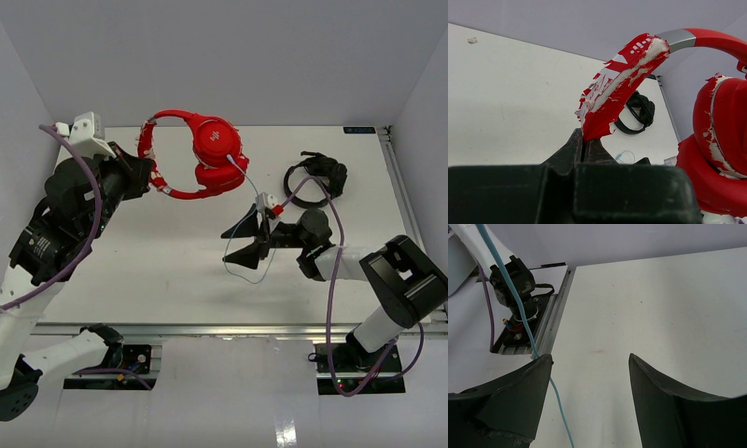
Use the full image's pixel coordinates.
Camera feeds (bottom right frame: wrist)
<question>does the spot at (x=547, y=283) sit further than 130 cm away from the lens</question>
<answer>no</answer>
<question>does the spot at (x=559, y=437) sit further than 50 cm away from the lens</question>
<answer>no</answer>
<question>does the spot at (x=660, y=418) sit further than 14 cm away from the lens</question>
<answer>no</answer>
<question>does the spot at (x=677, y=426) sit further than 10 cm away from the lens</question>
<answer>no</answer>
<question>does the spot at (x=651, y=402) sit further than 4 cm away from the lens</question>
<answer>yes</answer>
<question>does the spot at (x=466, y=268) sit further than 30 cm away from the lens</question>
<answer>yes</answer>
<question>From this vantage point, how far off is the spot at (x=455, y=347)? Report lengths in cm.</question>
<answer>46.0 cm</answer>
